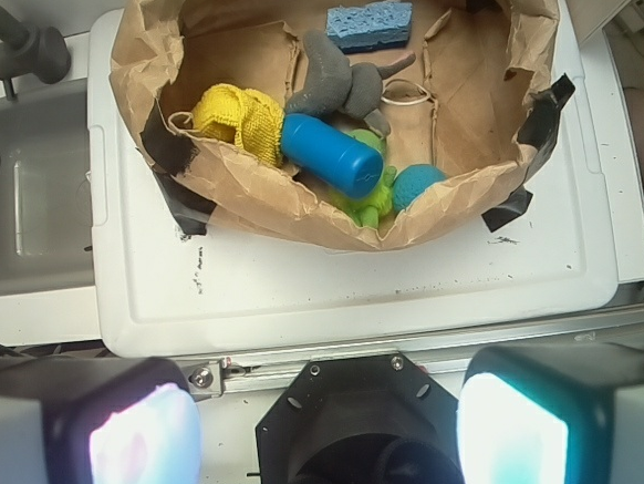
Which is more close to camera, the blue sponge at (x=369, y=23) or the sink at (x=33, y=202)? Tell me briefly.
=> The blue sponge is closest.
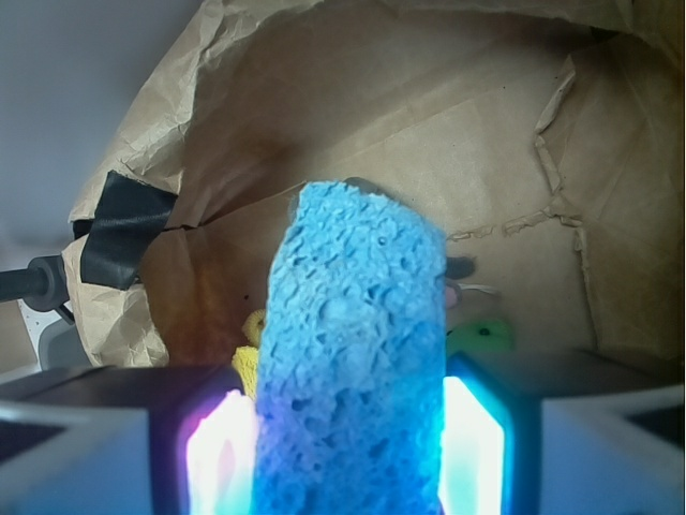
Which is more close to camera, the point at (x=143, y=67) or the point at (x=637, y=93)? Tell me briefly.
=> The point at (x=637, y=93) is closest.
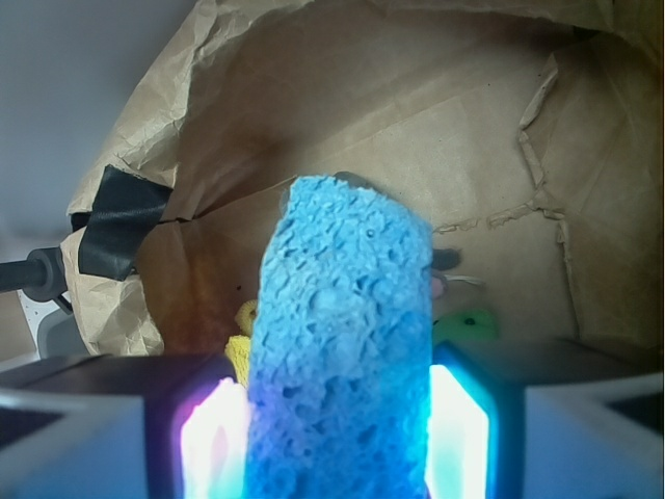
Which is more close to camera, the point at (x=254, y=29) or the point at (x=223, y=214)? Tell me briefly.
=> The point at (x=254, y=29) is closest.
